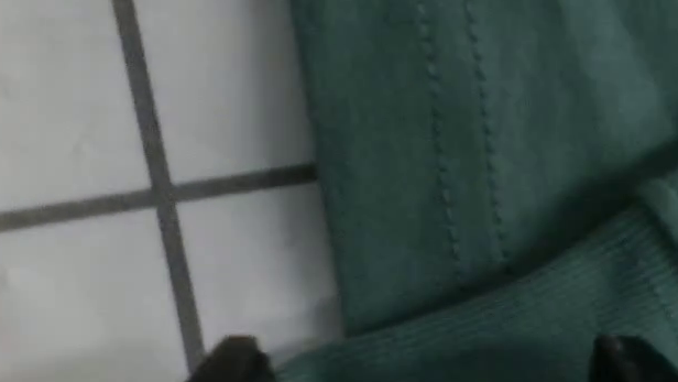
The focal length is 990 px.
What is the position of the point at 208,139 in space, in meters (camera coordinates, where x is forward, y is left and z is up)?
(0.125, 0.016, 0.006)

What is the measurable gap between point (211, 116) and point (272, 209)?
0.046ft

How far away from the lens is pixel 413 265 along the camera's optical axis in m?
0.129

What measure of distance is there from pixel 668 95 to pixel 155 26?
66 mm

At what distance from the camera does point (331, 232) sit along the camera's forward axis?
128 mm

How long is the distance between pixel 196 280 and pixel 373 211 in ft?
0.079

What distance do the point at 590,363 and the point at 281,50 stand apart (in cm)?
5.6

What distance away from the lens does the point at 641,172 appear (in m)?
0.129

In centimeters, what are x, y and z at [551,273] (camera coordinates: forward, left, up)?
(12.6, -2.7, -1.1)

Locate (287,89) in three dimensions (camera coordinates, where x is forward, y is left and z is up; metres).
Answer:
(0.125, 0.006, 0.013)

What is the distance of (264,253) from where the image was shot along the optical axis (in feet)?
0.421

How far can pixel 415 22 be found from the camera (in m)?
0.124

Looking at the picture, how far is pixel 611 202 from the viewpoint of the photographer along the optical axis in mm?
130

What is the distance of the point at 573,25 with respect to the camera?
12.5 cm

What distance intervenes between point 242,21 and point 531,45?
0.037 meters

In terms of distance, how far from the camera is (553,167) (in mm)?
128

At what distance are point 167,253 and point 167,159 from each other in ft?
0.039

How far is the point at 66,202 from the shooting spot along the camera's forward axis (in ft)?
0.411
